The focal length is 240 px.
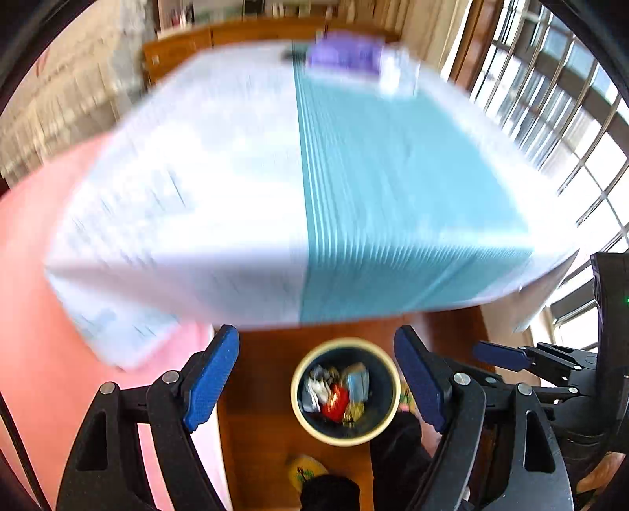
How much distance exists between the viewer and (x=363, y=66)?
11.79 inches

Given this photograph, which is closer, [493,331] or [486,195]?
[486,195]

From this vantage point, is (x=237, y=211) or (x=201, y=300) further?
(x=201, y=300)

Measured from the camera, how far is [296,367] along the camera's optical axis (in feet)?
2.286

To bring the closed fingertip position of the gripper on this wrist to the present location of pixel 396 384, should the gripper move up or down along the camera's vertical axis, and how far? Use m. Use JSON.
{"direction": "down", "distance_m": 0.229}

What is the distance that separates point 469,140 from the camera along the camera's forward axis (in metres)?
0.231

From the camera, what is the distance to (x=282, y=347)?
72.1 cm

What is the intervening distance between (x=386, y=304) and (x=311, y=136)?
17.0 cm

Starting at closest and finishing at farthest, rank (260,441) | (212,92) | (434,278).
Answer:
1. (434,278)
2. (212,92)
3. (260,441)

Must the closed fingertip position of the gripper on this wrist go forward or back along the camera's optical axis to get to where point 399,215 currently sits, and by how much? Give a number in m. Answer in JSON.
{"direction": "forward", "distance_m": 0.020}

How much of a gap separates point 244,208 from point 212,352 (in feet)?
0.293

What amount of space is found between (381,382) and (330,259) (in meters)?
0.504

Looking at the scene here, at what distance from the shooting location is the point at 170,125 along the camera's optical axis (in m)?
0.192

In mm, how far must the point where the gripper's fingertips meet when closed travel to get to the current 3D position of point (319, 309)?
86

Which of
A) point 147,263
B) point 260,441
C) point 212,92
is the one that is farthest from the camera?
point 260,441

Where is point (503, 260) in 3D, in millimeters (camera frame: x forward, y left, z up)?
(176, -178, 4)

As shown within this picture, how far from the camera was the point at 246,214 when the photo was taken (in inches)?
5.53

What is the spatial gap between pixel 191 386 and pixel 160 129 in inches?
9.97

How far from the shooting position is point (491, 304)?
67.5 cm

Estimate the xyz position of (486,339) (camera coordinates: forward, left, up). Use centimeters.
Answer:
(70.5, -64.4, -27.7)

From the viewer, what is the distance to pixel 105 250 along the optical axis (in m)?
0.119

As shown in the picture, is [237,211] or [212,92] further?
[212,92]

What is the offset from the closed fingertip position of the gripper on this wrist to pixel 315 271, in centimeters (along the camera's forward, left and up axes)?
(2.1, -0.2, 3.1)

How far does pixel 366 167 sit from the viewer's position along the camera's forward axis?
172 millimetres

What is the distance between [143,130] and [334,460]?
2.849 ft

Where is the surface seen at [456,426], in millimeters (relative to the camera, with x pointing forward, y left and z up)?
(49, -41, -46)

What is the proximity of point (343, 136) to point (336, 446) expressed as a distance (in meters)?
0.773
